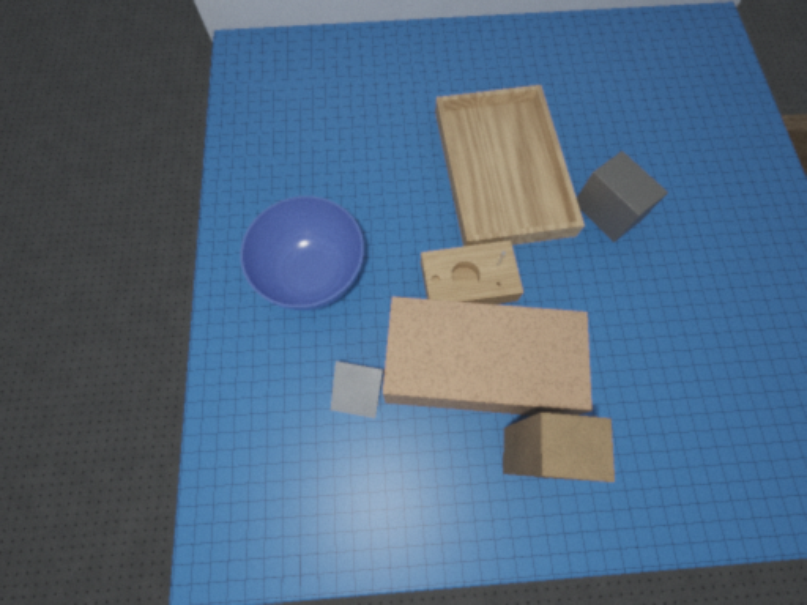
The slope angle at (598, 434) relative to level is 0°.
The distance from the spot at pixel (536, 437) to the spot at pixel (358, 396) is 234 mm.
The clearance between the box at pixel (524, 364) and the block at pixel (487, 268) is 10 mm.
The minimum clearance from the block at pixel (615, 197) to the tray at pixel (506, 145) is 9 mm.
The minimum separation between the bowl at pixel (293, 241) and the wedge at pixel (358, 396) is 70 mm.
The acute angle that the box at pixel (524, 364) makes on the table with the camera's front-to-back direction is 85°.
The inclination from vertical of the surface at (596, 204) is 0°.
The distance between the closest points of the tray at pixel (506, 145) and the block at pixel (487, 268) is 8 mm.
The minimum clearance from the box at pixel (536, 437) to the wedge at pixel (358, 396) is 159 mm.
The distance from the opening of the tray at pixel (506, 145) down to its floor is 24 mm.
